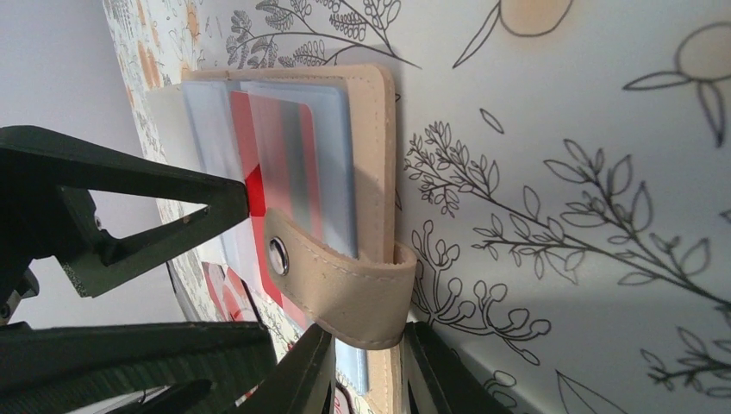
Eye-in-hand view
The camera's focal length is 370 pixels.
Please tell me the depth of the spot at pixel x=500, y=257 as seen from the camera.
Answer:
about 6.8 cm
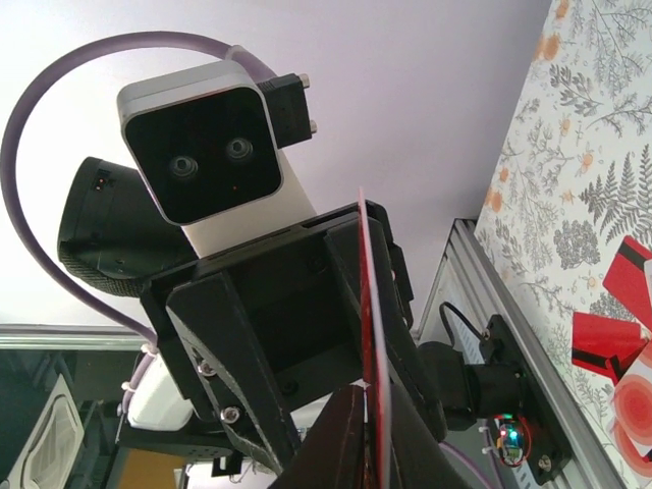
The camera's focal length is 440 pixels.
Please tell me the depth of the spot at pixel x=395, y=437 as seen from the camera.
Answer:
about 6.5 cm
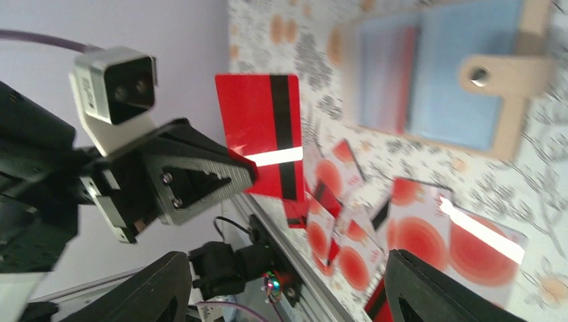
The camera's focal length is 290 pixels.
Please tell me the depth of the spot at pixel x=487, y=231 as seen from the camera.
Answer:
about 20.5 cm
